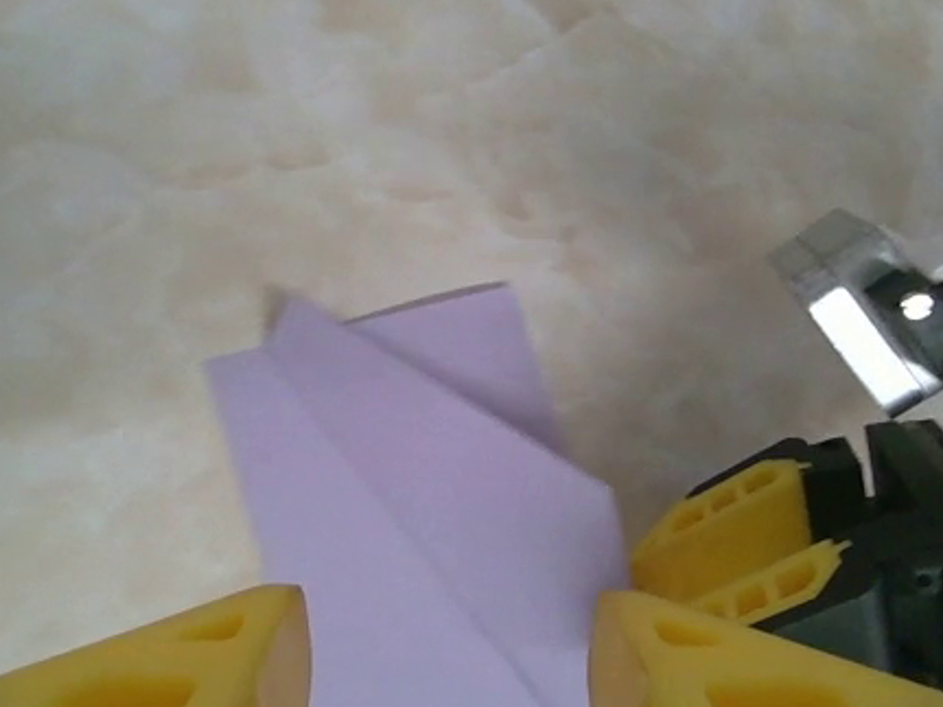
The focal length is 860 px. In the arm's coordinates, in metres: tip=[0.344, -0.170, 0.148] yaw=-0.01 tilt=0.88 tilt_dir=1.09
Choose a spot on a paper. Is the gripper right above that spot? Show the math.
Paper: at (449, 550)
Spot straight below the gripper: (180, 605)
Offset right in the picture ≈ 0.072 m
Offset up in the picture ≈ 0.015 m
Picture right, in the arm's axes = (cos(yaw), sin(yaw)) = (cos(-0.01), sin(-0.01)) = (1.000, -0.010)
Picture up, in the arm's axes = (-sin(yaw), cos(yaw)) = (0.010, 1.000)
Move = offset right × picture right + offset up × picture up = 0.072 × (1.000, -0.010) + 0.015 × (0.010, 1.000) = (0.072, 0.014) m
Target = tip + move = (0.344, -0.170) + (0.072, 0.014) = (0.416, -0.156) m
Length of the move = √(0.072² + 0.014²) = 0.073 m
Lined up (within 0.02 m)? 0.073 ≥ 0.02, so no
